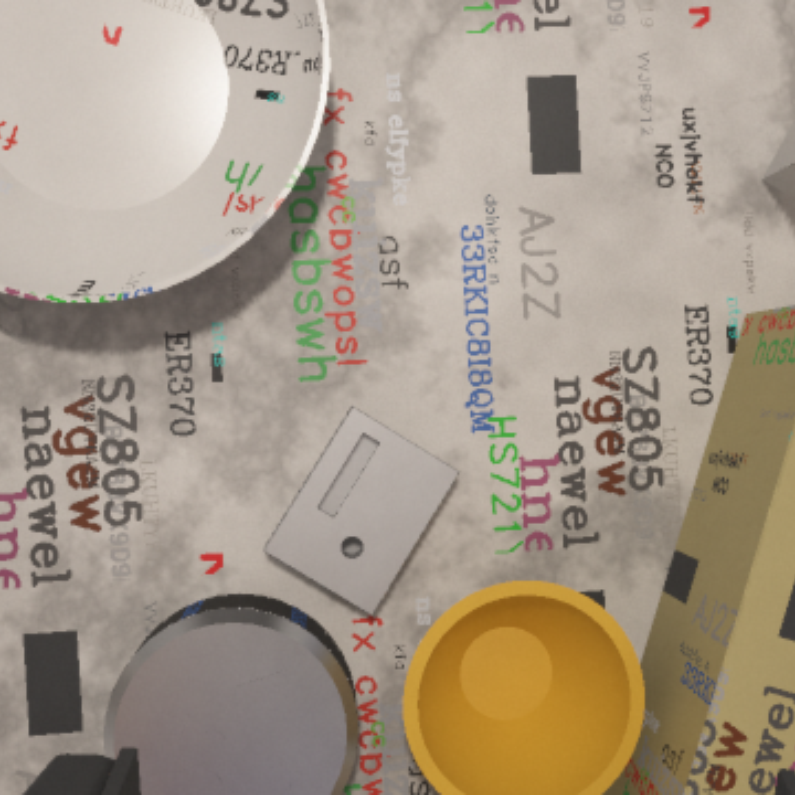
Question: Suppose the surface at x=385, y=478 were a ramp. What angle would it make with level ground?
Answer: 0°

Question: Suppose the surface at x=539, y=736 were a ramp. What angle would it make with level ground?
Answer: 58°

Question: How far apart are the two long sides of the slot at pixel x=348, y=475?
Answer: 0.3 in

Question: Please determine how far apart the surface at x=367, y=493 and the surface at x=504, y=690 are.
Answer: 3.6 in

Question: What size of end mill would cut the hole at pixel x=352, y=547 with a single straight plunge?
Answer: 0.3 in

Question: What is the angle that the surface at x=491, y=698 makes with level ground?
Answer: 0°

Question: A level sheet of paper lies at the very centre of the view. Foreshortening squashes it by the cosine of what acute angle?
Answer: 4°

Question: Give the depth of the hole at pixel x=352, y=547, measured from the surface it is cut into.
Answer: 0.5 in

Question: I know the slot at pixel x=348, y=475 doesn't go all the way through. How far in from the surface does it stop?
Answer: 0.2 in

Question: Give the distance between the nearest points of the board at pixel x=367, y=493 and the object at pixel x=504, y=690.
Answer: 0.9 in

